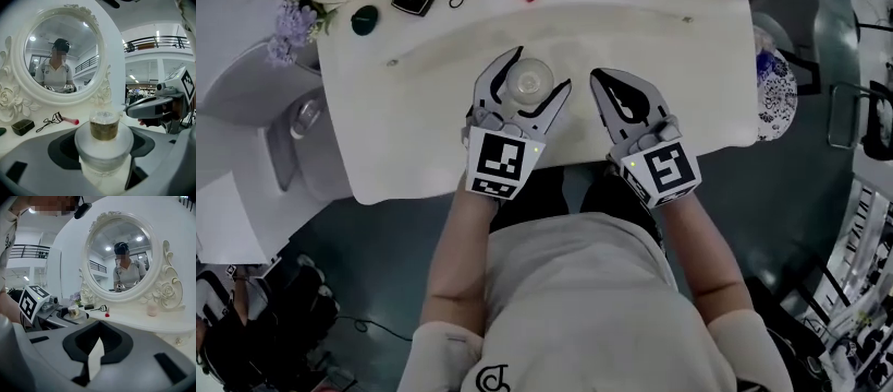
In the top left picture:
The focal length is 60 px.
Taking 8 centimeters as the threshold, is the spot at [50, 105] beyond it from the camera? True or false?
True

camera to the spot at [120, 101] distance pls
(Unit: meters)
Approximately 0.70 meters

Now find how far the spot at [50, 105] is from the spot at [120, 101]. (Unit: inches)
Approximately 27 inches

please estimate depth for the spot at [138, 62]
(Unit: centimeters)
Approximately 191 centimeters

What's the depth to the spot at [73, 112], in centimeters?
Approximately 26 centimeters

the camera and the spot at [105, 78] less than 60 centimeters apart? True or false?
True

